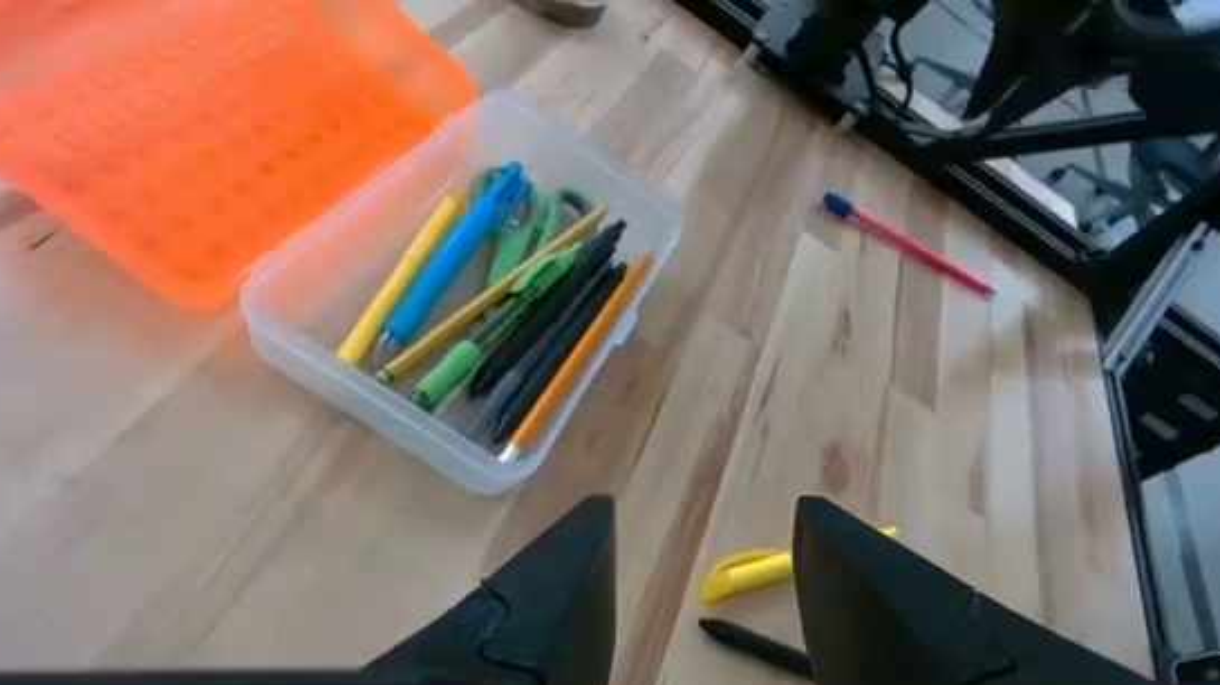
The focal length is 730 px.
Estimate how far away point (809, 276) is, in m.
0.517
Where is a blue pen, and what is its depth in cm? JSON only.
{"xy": [507, 191], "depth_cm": 38.2}
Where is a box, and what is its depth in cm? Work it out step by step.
Pixel: (310, 289)
Endpoints: (347, 197), (599, 368)
Span in the image = √((599 − 347)² + (368 − 197)²) = 305 px
Actual span ≈ 13.6 cm
Distance = focal length × actual span / span in the image = 730 × 13.6 / 305 = 32.6 cm
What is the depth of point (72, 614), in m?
0.223
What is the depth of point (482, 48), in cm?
48.3
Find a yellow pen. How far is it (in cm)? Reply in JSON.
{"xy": [453, 204], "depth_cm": 37.6}
